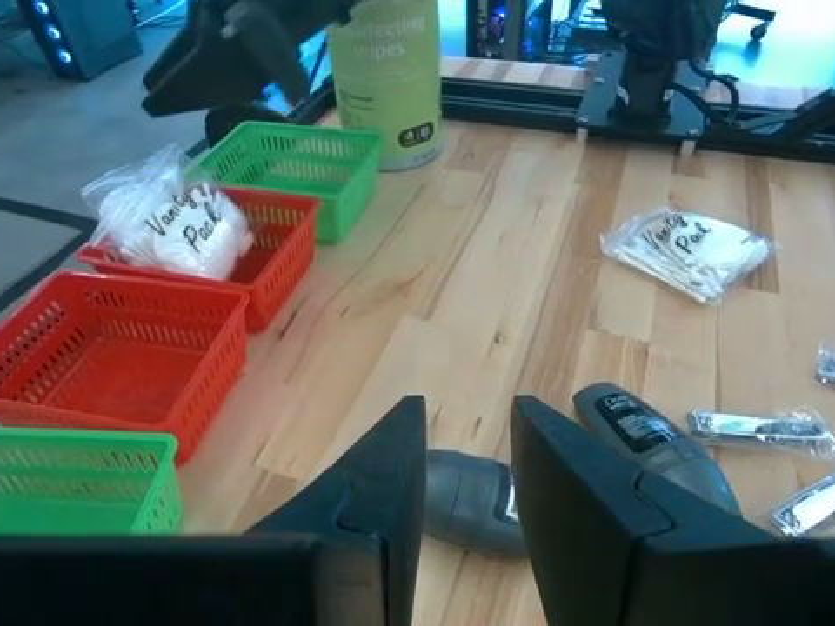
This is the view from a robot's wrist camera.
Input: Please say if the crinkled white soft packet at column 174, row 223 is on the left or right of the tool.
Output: left
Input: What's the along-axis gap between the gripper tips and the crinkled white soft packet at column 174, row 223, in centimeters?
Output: About 31.5 cm.
